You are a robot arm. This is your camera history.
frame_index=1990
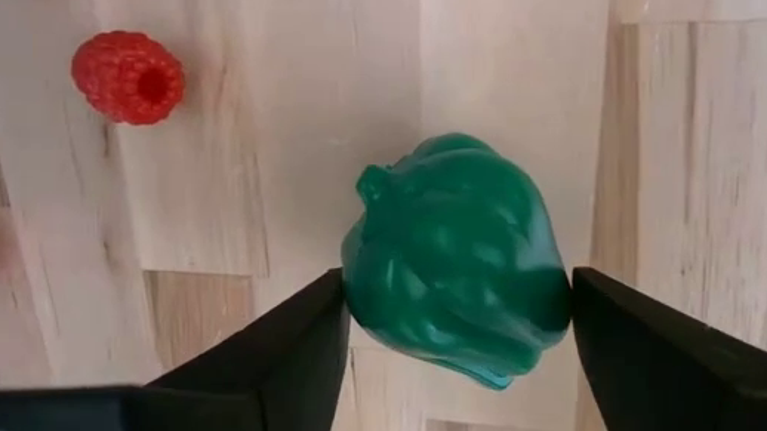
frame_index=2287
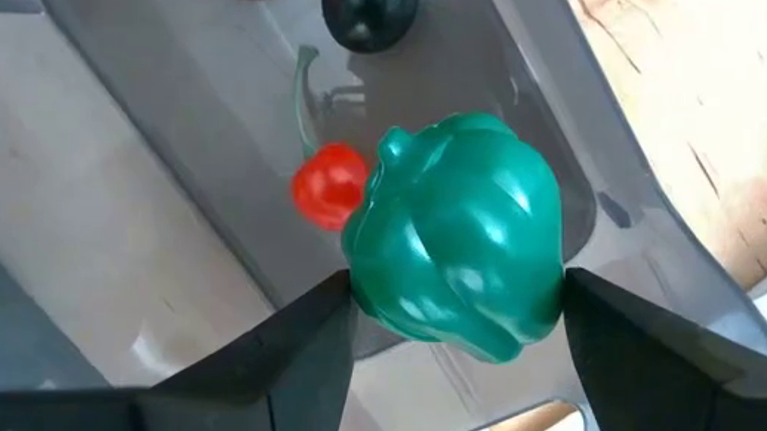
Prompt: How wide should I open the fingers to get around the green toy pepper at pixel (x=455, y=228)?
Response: Roughly 0.04 m.

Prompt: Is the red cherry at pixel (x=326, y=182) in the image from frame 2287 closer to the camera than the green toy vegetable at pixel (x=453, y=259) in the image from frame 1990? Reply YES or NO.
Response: NO.

